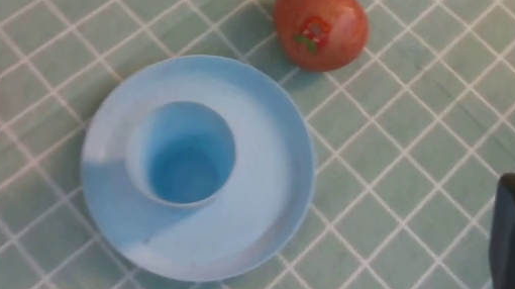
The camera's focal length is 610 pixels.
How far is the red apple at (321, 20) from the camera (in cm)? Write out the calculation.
Physical span ≈ 7.8 cm
Edge pixels: (280, 41), (358, 2)
Span in the image = √((358 − 280)² + (41 − 2)²) = 87 px
Depth = focal length × physical span ÷ span in the image = 610 × 7.8 ÷ 87 = 54.7 cm
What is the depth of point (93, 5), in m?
0.570
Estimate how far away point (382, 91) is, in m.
0.572
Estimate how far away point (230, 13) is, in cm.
58.5
